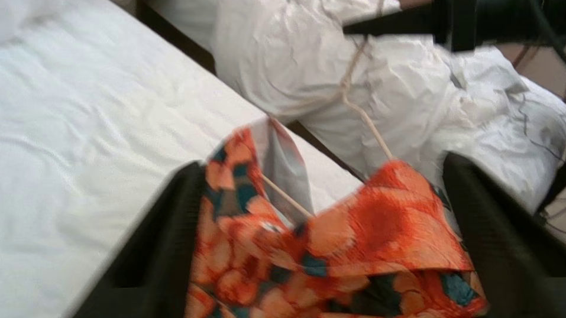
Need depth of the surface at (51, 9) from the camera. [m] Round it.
Around 0.90 m
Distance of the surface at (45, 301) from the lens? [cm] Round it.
Around 42 cm
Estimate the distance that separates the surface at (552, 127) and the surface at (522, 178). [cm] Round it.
Around 40 cm
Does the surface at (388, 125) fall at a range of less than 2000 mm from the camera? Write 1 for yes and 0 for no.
1
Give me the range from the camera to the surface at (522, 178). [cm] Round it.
Around 104 cm
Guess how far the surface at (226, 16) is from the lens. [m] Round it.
Around 1.38 m
